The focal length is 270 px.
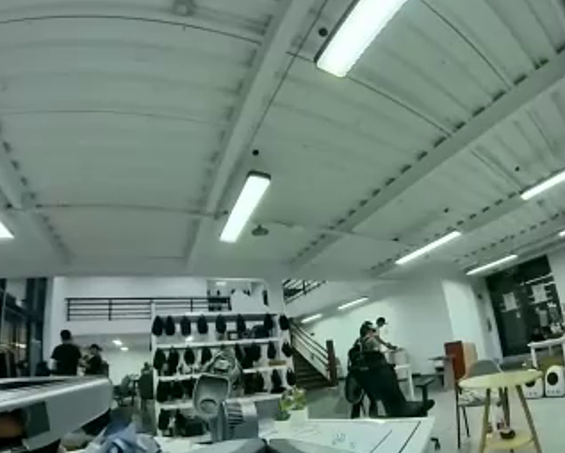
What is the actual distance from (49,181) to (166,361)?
242.3cm

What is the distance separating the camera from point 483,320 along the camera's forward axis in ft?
15.324

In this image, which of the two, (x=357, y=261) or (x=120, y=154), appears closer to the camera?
(x=120, y=154)

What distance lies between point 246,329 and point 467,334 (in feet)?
14.134

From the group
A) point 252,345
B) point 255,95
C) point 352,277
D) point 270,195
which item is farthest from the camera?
point 352,277

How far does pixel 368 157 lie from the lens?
9.062ft

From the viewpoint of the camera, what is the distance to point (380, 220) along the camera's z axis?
12.830 feet

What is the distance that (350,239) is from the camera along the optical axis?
14.346 feet

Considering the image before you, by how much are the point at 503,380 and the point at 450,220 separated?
10.409 ft

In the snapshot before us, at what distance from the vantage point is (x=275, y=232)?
395.2cm

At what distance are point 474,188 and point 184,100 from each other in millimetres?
3513

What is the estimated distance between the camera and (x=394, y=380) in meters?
1.974

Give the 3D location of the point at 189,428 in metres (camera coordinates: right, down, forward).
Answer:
(-1.170, 2.441, 2.581)

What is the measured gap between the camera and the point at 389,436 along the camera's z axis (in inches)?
23.91

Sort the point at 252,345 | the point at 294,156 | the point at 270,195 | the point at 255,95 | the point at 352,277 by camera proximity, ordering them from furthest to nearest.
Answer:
1. the point at 352,277
2. the point at 252,345
3. the point at 270,195
4. the point at 294,156
5. the point at 255,95

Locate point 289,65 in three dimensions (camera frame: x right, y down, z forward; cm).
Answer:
(5.3, -110.6, 182.0)

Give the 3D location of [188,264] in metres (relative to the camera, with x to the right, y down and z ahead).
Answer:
(-1.509, 0.567, 4.141)

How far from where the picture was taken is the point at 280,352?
367.7 cm

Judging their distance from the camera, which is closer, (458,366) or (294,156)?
(294,156)

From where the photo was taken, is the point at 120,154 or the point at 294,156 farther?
the point at 294,156

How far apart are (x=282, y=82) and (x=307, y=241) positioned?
8.834 feet

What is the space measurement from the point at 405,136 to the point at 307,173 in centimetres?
102.8

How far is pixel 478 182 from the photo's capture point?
10.475 ft
